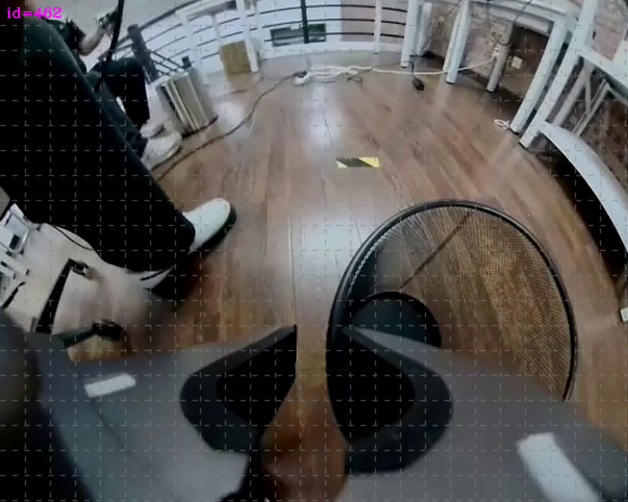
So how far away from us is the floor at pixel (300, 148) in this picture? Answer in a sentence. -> The floor at pixel (300, 148) sits 0.577 m from the camera.
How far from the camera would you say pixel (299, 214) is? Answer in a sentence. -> The distance between the lens and pixel (299, 214) is 0.445 m.
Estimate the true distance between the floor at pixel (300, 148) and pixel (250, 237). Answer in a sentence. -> The floor at pixel (300, 148) and pixel (250, 237) sit about 0.358 m from each other.
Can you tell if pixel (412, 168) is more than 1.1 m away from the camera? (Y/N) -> N
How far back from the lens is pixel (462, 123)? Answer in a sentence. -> The range from the camera to pixel (462, 123) is 0.634 m.
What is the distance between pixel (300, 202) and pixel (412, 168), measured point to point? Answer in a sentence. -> The distance of pixel (300, 202) from pixel (412, 168) is about 0.353 m.
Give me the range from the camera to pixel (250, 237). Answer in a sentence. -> From the viewpoint of this photo, pixel (250, 237) is 0.428 m away.
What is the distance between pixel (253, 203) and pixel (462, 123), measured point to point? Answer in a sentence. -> The distance separating pixel (253, 203) and pixel (462, 123) is roughly 0.996 m.
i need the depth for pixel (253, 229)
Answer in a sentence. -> Pixel (253, 229) lies at roughly 0.437 m from the camera.
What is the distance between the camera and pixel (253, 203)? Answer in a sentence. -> The depth at pixel (253, 203) is 0.477 m.
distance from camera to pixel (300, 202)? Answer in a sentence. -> Pixel (300, 202) lies at roughly 0.464 m from the camera.
